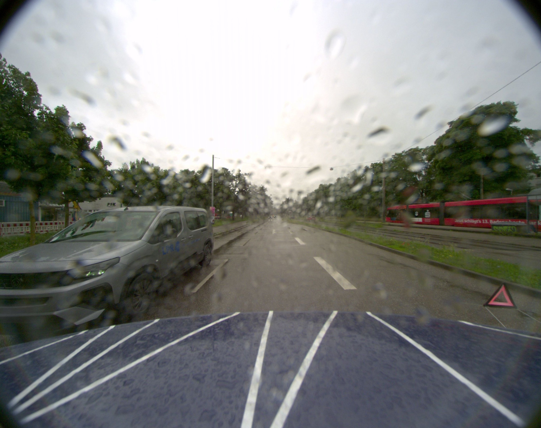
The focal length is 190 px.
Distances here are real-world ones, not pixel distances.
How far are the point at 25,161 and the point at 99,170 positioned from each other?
10.7 metres

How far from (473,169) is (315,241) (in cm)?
3431

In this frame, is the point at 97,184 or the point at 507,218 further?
the point at 507,218

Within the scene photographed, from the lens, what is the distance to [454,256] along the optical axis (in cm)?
592

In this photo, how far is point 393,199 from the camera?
4459cm

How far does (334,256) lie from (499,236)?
15.5m

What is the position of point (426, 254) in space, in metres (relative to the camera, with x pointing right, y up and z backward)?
(5.54, -1.36, -6.81)

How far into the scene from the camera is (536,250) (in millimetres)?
9694

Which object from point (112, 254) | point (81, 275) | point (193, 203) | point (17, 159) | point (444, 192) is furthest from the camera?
point (444, 192)

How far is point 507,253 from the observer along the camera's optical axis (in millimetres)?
8535

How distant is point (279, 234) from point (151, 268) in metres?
13.2

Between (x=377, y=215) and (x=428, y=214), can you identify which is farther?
(x=377, y=215)

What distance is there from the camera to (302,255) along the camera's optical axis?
25.5 ft

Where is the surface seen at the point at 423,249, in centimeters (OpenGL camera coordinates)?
(614, -134, -769)

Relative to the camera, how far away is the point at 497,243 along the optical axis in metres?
11.4

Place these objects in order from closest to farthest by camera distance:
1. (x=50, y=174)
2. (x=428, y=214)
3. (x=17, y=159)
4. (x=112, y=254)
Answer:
(x=112, y=254)
(x=17, y=159)
(x=50, y=174)
(x=428, y=214)

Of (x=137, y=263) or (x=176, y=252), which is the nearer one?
(x=137, y=263)

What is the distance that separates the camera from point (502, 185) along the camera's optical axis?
97.4 feet

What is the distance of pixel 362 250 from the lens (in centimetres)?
855

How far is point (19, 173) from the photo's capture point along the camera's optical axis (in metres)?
6.49

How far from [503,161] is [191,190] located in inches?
1944

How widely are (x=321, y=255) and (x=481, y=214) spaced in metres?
24.3

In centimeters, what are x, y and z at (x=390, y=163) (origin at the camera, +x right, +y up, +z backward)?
(3241, 1437, -5165)
